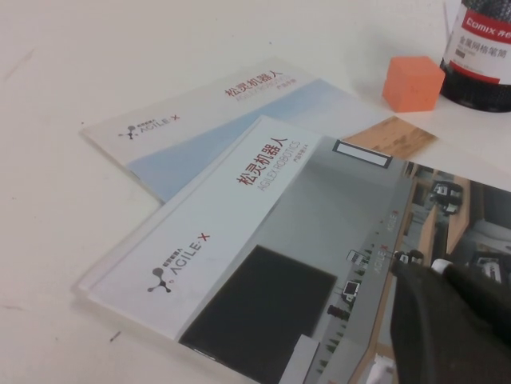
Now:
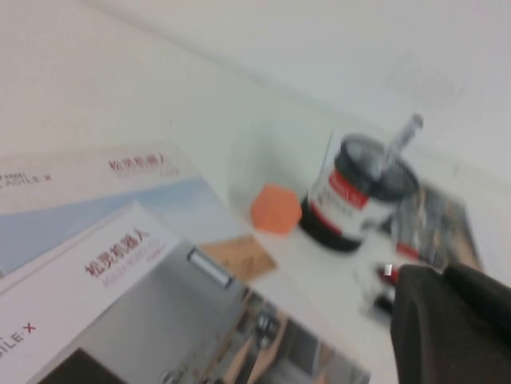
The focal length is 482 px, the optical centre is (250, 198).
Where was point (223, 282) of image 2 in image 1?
[381, 164]
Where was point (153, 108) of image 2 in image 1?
[250, 37]
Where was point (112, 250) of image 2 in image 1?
[257, 160]
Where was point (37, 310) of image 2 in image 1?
[205, 222]
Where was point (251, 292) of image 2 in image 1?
[416, 166]
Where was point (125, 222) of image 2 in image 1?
[260, 135]
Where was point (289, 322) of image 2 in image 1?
[472, 184]
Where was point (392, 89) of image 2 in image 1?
out of view
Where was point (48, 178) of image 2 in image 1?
[175, 117]
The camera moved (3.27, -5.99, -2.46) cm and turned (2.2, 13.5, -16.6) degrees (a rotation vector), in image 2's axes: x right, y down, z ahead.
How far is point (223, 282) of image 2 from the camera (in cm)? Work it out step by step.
Same point in image 1: (381, 164)
Lens distortion: small
Corrected for the turn = (381, 164) rotated by (-2.2, -13.5, 16.6) degrees = (267, 205)
Disparity in y = 205 - 282 = -77 px
Pixels from centre = 205 - 198 = 7 px
Depth = (focal length * move down - pixels from centre * move ahead) / disparity = (482 * (-5.99) - 7 * (-2.46)) / (-77) = (-2887.18 - (-17.22)) / (-77) = -2869.96 / (-77) = 37.3 cm
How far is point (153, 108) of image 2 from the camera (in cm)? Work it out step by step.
Same point in image 1: (250, 37)
Lens distortion: small
Corrected for the turn = (250, 37) rotated by (-2.2, -13.5, 16.6) degrees = (181, 45)
Disparity in y = 45 - 108 = -63 px
Pixels from centre = 45 - 198 = -153 px
Depth = (focal length * move down - pixels from centre * move ahead) / disparity = (482 * (-5.99) - (-153) * (-2.46)) / (-63) = (-2887.18 - 376.38) / (-63) = -3263.56 / (-63) = 51.8 cm
